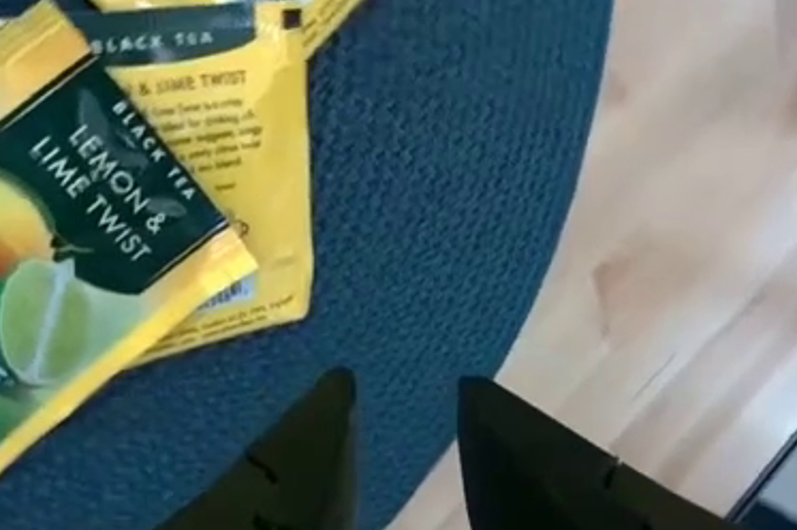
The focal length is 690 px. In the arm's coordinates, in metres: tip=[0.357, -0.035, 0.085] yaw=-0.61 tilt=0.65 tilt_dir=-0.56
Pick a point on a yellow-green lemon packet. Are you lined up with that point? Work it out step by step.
Yellow-green lemon packet: pixel (50, 257)
Going straight down, the gripper lands at: (226, 293)
Offset right in the picture: about -0.038 m
Offset up in the picture: about 0.015 m
Picture right, in the arm's axes = (cos(yaw), sin(yaw)) = (cos(-0.61), sin(-0.61)) = (0.820, -0.573)
Picture up, in the arm's axes = (-sin(yaw), cos(yaw)) = (0.573, 0.820)
Move = offset right * picture right + offset up * picture up = -0.038 * (0.820, -0.573) + 0.015 * (0.573, 0.820) = (-0.023, 0.034) m
Goal = tip + move = (0.357, -0.035) + (-0.023, 0.034) = (0.334, -0.001) m
Length of the move = sqrt((-0.023)^2 + 0.034^2) = 0.041 m
Lined up (within 0.02 m)? 0.041 >= 0.02, so no
